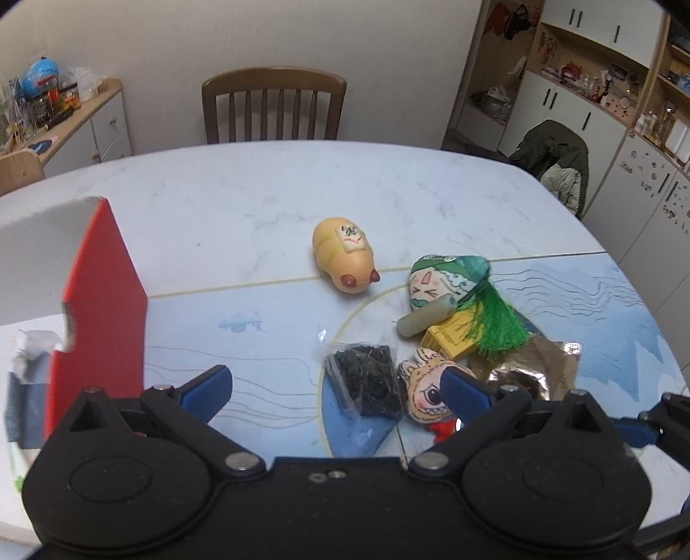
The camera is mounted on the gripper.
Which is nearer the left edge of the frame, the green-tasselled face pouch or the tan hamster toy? The tan hamster toy
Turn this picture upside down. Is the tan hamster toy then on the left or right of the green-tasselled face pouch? Right
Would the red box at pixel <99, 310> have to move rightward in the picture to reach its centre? Yes
